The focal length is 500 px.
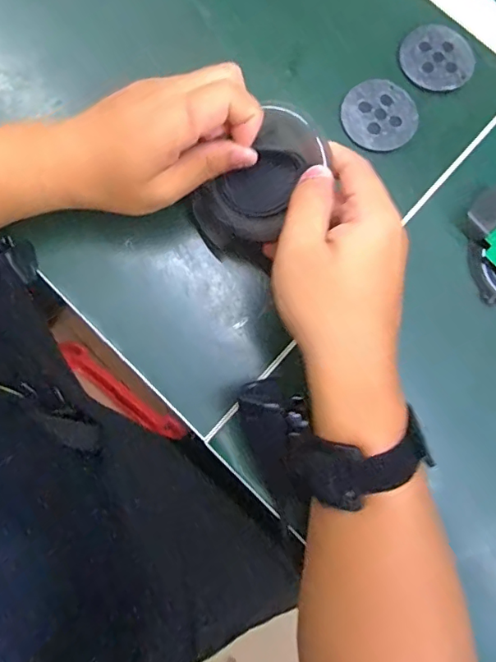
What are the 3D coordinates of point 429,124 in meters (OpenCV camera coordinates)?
(0.150, -0.173, 0.405)

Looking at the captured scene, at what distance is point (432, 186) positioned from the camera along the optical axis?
0.400 meters

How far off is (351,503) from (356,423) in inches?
1.84

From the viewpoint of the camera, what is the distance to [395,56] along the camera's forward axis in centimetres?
40.3

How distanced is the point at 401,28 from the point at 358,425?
0.345 meters

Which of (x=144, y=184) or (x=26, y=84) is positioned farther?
(x=26, y=84)

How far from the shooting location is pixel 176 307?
379 mm

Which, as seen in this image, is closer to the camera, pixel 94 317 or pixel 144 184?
pixel 144 184

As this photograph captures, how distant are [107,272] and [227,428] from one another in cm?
14.7

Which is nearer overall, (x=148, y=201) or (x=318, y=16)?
(x=148, y=201)

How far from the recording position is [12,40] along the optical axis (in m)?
0.374

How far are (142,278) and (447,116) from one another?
0.286 metres

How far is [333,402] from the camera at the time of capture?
28.2cm

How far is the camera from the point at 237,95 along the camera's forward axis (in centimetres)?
26.8

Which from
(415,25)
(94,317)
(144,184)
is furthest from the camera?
(415,25)

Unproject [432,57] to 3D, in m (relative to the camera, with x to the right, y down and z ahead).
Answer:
(0.156, -0.233, 0.404)

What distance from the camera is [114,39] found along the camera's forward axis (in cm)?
38.1

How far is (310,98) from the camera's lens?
393 millimetres

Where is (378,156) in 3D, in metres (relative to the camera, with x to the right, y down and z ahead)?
(0.105, -0.144, 0.398)

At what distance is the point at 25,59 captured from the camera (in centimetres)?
37.4

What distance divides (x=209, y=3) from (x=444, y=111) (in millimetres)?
220

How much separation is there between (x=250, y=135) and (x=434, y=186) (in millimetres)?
185

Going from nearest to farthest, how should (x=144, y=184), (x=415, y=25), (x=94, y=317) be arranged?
(x=144, y=184) < (x=94, y=317) < (x=415, y=25)
